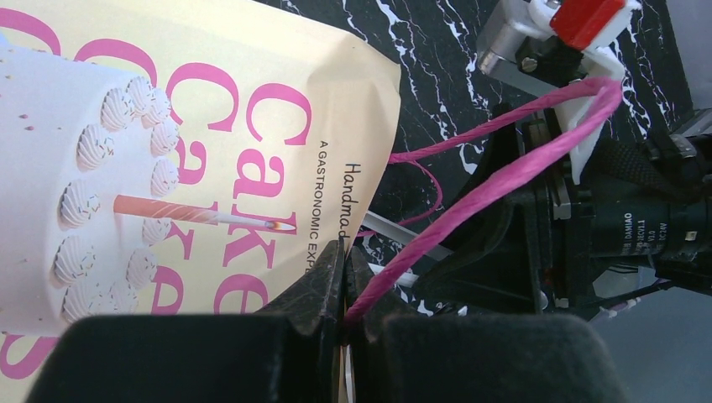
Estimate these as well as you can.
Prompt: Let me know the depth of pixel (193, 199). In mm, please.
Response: About 150 millimetres

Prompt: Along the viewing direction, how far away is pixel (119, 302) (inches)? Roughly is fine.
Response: About 5 inches

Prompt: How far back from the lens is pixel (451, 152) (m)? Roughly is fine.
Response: About 0.36 metres

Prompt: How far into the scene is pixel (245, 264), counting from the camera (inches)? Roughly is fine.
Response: About 6 inches

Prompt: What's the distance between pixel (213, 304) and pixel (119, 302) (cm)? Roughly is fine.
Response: About 3 centimetres

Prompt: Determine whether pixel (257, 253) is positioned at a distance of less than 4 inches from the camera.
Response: No

